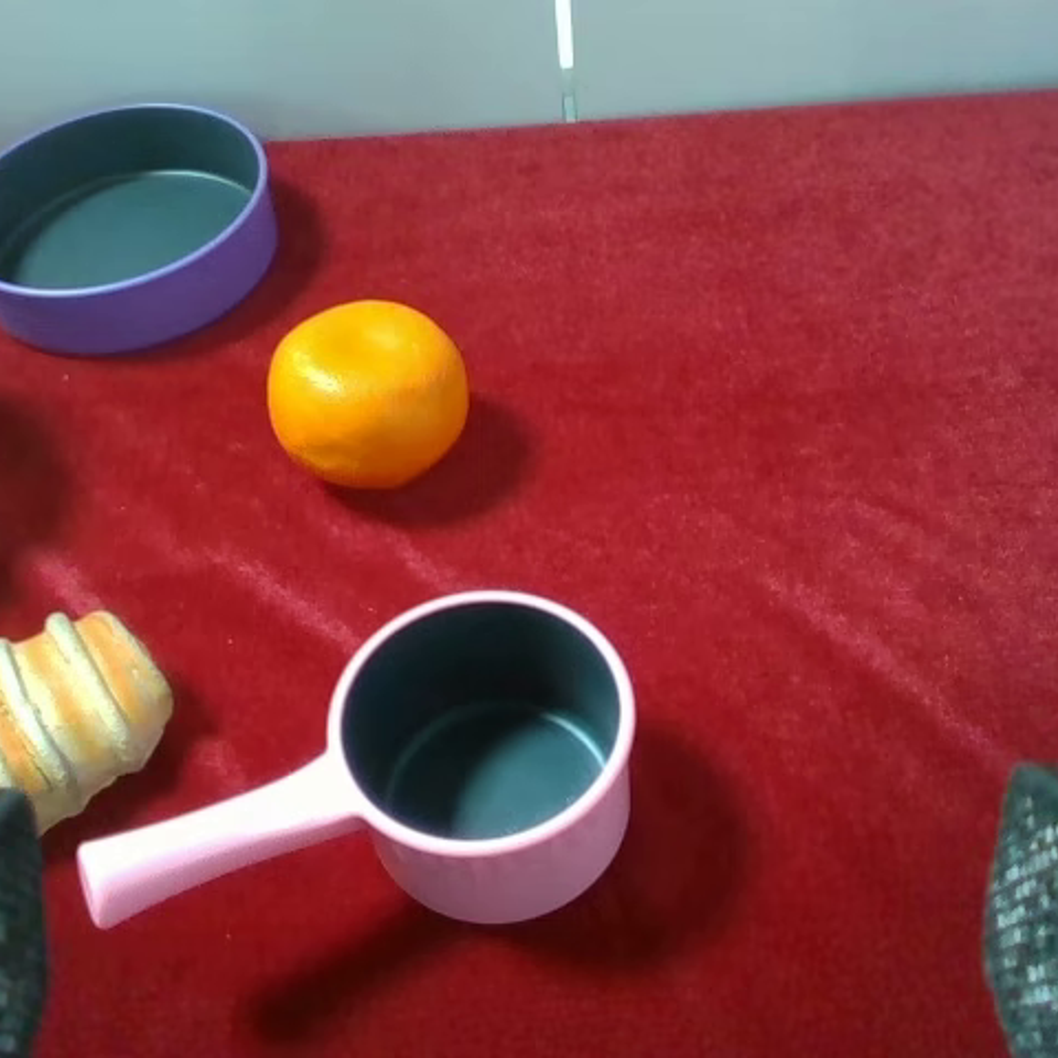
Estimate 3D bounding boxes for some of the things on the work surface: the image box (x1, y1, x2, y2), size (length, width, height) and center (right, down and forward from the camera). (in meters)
1. pink toy saucepan: [77, 591, 635, 928], [0.147, 0.083, 0.066], [-0.043, 0.072, 0.387] m
2. orange fruit: [267, 300, 469, 489], [0.065, 0.060, 0.058], [-0.058, -0.040, 0.491] m

